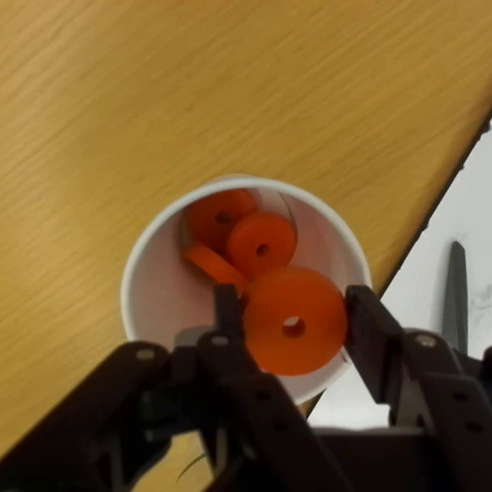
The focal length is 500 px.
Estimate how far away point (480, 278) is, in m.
0.274
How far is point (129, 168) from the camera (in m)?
0.268
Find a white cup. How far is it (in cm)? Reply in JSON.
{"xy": [153, 313], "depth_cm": 19.8}
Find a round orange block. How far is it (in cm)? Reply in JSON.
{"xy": [296, 322], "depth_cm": 16.6}
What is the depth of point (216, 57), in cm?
24.9
